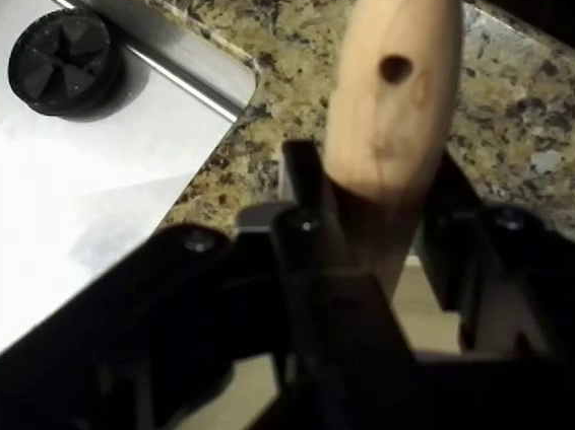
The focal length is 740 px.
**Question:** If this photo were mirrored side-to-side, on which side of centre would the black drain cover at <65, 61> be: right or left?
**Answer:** right

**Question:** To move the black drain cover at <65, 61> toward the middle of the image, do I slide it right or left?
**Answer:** right

